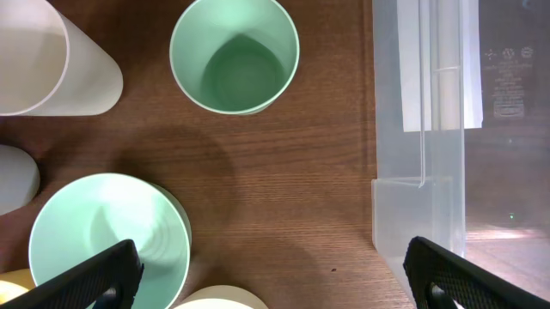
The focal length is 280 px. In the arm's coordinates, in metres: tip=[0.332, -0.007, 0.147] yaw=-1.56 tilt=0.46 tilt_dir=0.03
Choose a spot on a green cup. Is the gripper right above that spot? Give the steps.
Green cup: pixel (234, 43)
Spot straight below the gripper: (276, 193)
Gap right in the image ≈ -0.036 m
Gap up in the image ≈ 0.127 m
Image right, in the arm's axes = (cos(yaw), sin(yaw)) = (cos(-1.56), sin(-1.56)) = (0.011, -1.000)
Image up, in the arm's axes = (-sin(yaw), cos(yaw)) = (1.000, 0.011)
Move = gap right * image right + gap up * image up = -0.036 * (0.011, -1.000) + 0.127 * (1.000, 0.011) = (0.127, 0.037) m
Goal = tip + move = (0.332, -0.007) + (0.127, 0.037) = (0.459, 0.030) m
Length of the move = sqrt(0.127^2 + 0.037^2) = 0.132 m
Lined up (within 0.02 m)? 0.132 >= 0.02, so no
